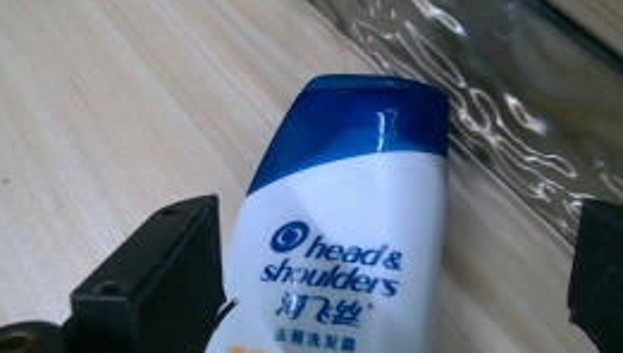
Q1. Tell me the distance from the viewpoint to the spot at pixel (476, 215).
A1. 0.155 meters or so.

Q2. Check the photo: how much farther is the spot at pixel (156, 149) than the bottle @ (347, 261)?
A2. My estimate is 0.059 meters.

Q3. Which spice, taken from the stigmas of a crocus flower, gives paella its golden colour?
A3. Saffron

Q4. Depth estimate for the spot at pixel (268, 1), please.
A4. About 0.193 meters from the camera.

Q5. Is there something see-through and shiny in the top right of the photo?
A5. Yes, a shiny, see-through plastic-looking item is in the top right.

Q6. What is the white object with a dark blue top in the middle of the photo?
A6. It is a bottle of Head & Shoulders shampoo.

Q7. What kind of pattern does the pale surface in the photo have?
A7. It has a light wood-grain pattern.

